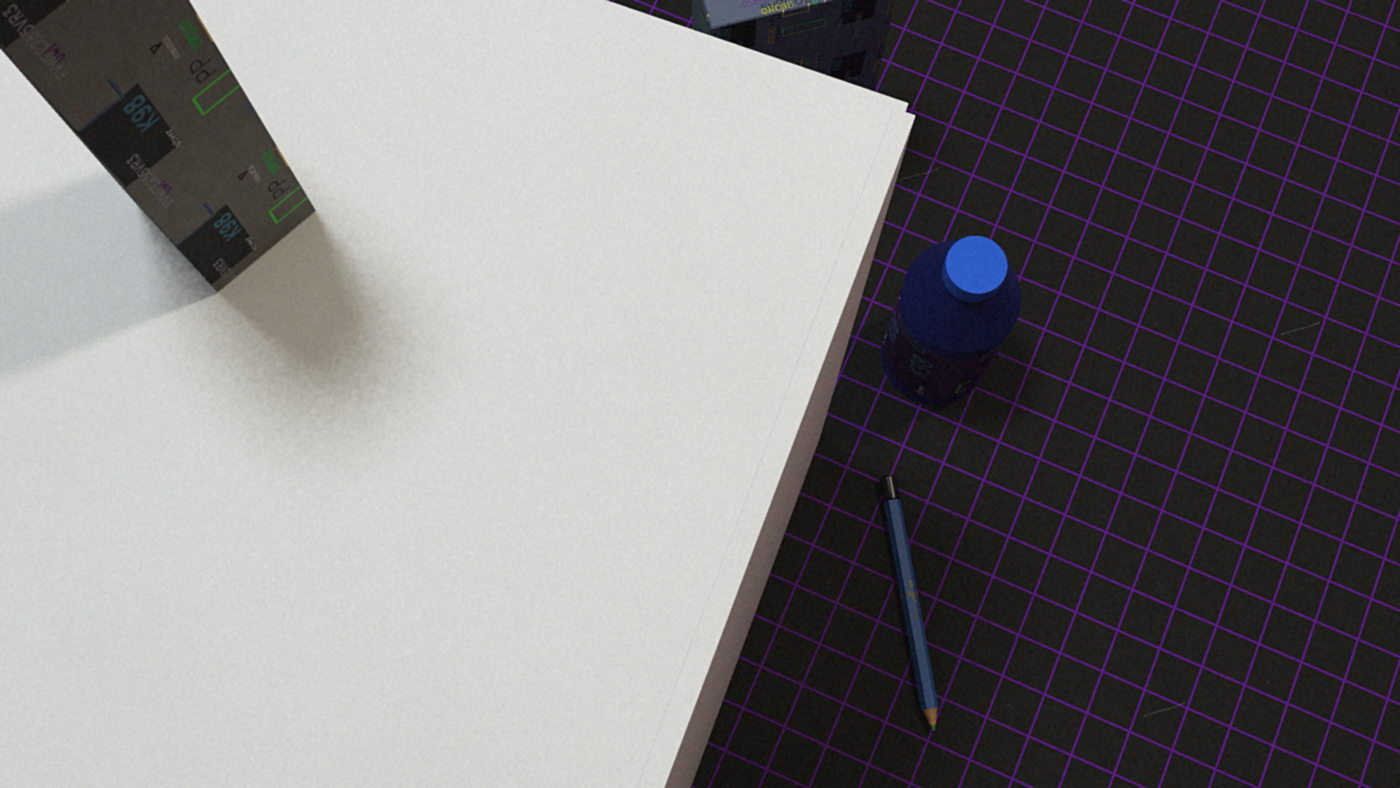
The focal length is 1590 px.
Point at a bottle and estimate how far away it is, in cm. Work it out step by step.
Location: (950, 320)
Edges: (899, 294), (1001, 345)
Apparent size = √((1001 − 899)² + (345 − 294)²) = 114 px
True size ≈ 5.8 cm
Distance from the camera = focal length × true size / apparent size = 1590 × 5.8 / 114 = 80.9 cm
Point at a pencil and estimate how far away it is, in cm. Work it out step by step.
Location: (909, 598)
Edges: (887, 475), (933, 730)
Apparent size = √((933 − 887)² + (730 − 475)²) = 259 px
True size ≈ 14.1 cm
Distance from the camera = focal length × true size / apparent size = 1590 × 14.1 / 259 = 86.6 cm
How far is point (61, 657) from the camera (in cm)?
45.8
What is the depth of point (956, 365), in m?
0.833
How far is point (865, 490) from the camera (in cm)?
89.5
